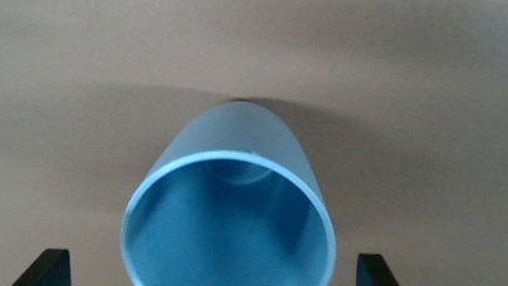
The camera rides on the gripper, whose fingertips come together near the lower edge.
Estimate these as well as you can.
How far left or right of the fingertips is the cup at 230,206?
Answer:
right: 0.002 meters
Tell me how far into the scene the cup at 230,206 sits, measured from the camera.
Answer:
0.261 meters
